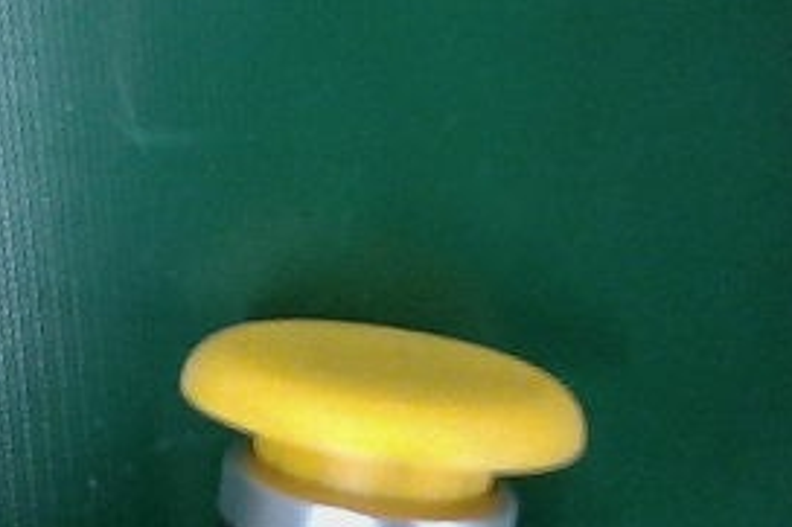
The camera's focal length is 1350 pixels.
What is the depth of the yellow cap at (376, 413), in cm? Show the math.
True size ≈ 4.1 cm
Edges: (185, 390), (584, 440)
Size in the image = √((584 − 185)² + (440 − 390)²) = 402 px
Depth = focal length × true size ÷ size in the image = 1350 × 4.1 ÷ 402 = 13.8 cm
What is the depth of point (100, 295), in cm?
14.7
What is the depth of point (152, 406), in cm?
14.8
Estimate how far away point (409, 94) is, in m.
0.143
